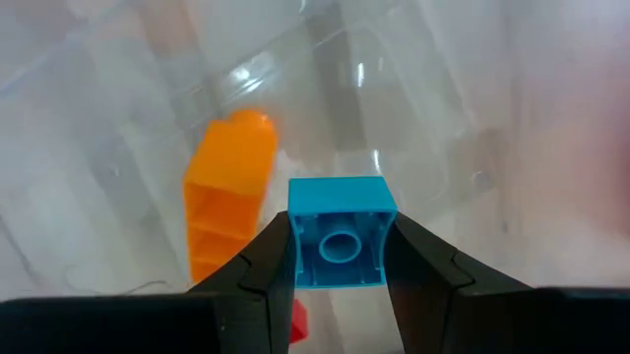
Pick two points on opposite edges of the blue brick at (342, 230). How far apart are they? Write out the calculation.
True size ≈ 3.5 cm
Edge pixels: (341, 177), (345, 288)
Size in pixels = √((345 - 341)² + (288 - 177)²) = 111 px
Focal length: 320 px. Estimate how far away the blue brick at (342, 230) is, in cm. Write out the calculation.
Distance = focal length · true size / size in pixels = 320 · 3.5 / 111 = 10.1 cm
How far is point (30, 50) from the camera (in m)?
0.16
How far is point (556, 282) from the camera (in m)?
0.22
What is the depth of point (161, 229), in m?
0.20
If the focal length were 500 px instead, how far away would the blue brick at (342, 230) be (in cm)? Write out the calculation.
Distance = focal length · true size / size in pixels = 500 · 3.5 / 111 = 15.8 cm
